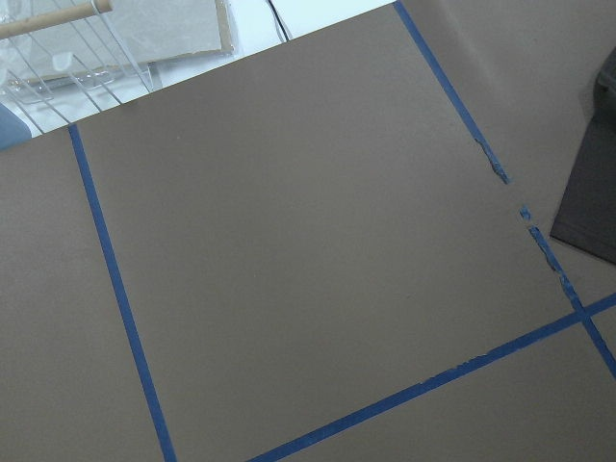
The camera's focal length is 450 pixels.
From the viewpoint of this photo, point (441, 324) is 42.6 centimeters away.
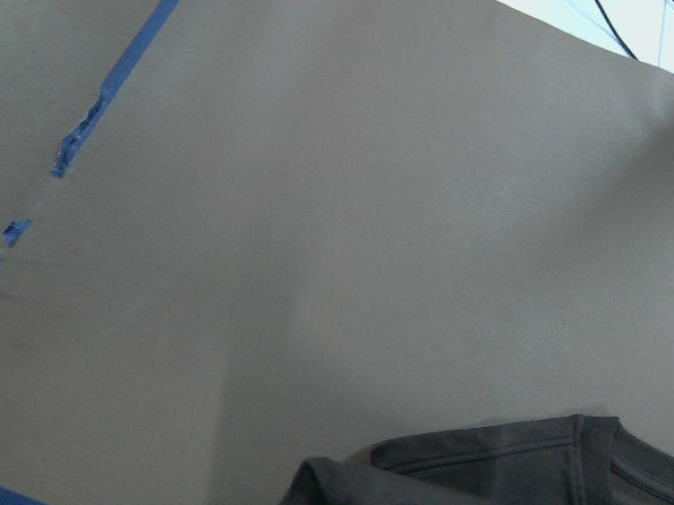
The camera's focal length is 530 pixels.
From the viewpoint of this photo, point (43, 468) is 22.9 centimeters away.
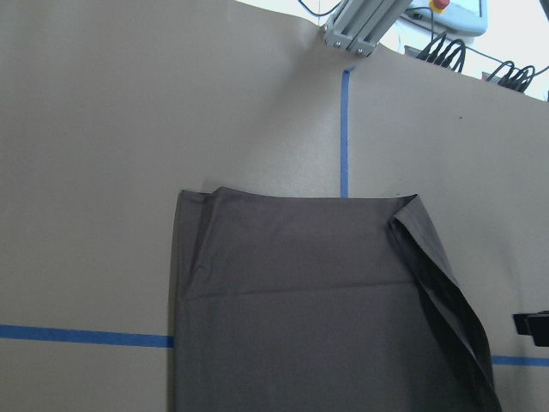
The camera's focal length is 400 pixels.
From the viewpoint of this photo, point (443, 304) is 45.9 centimeters away.
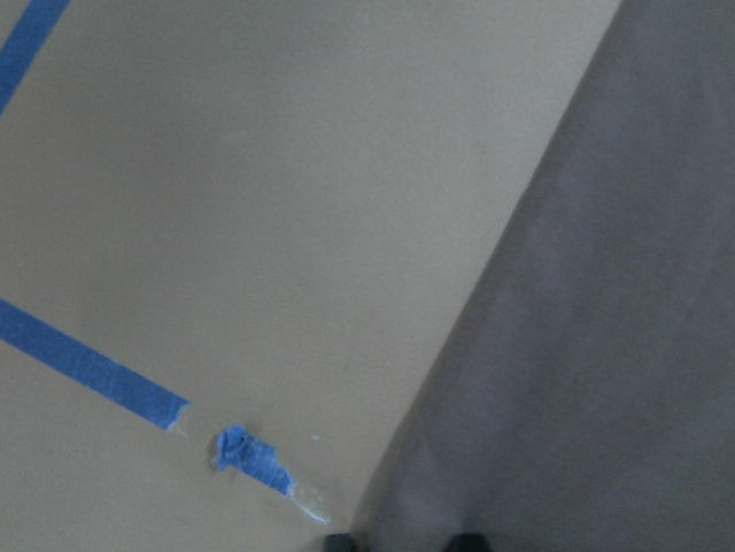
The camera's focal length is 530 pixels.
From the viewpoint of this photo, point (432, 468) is 15.5 centimeters away.
